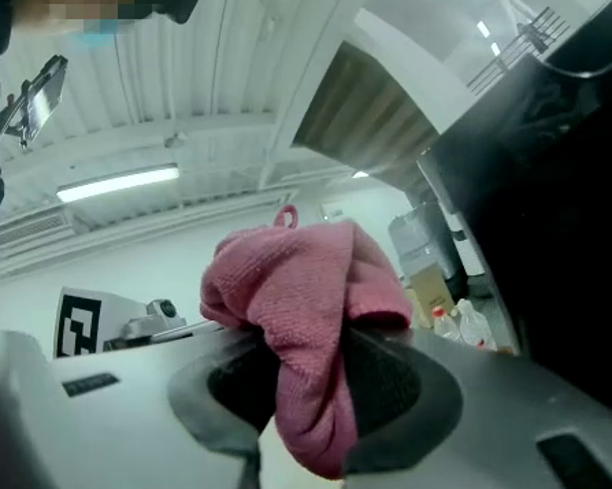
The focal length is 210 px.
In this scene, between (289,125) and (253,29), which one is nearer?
(253,29)

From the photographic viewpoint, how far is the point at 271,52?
127.0 cm

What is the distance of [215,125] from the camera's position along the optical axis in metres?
1.64

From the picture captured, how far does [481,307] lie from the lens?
141.7 centimetres

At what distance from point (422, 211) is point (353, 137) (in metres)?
1.18

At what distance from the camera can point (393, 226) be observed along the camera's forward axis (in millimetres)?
2311

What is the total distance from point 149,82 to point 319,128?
1.75 meters

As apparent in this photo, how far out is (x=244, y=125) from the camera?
69.50 inches

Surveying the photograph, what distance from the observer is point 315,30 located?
3.387 feet

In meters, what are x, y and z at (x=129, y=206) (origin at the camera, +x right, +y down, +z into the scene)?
(-2.350, -0.441, 2.248)

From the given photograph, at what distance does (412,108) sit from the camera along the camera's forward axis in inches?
68.55

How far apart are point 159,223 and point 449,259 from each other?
11.296 ft

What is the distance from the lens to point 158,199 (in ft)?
7.96

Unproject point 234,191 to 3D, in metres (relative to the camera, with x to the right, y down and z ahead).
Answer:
(-1.114, -0.813, 3.055)

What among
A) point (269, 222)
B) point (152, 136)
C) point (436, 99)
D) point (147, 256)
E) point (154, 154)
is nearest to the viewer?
point (436, 99)

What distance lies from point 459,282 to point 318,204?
2638 mm

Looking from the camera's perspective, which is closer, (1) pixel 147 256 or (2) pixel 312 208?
(1) pixel 147 256
